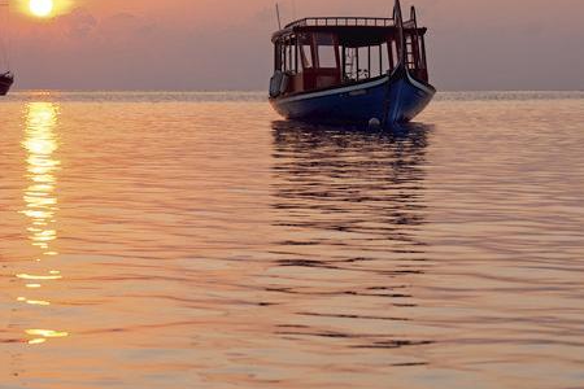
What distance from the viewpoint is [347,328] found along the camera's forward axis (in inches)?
468

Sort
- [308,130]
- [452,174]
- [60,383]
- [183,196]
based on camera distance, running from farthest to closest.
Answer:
[308,130], [452,174], [183,196], [60,383]

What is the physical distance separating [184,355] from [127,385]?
44.4 inches

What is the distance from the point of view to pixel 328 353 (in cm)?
1071

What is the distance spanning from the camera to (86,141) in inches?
2187

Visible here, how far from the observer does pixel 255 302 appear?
13.3m

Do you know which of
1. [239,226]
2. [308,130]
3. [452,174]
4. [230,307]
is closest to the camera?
[230,307]

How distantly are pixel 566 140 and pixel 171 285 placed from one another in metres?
44.2

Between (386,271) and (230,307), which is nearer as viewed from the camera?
(230,307)

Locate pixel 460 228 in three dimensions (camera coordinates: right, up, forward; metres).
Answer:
(2.41, -0.49, 20.66)

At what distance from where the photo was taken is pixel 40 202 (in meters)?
25.2

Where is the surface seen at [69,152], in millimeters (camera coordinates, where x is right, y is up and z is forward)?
(-7165, 1357, 46146)

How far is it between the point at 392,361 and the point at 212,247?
792cm

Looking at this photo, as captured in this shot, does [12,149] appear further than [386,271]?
Yes

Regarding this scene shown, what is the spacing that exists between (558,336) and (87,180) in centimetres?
2130

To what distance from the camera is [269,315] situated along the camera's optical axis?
12526 mm

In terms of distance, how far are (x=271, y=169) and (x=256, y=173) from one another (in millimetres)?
1461

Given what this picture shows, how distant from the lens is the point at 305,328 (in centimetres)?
1184

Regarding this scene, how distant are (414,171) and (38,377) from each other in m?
25.3

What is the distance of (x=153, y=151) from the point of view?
4708cm

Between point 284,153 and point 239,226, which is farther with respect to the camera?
point 284,153

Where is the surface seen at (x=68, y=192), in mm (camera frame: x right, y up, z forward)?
(-4374, 37, 28021)

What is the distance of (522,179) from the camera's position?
32.6 metres
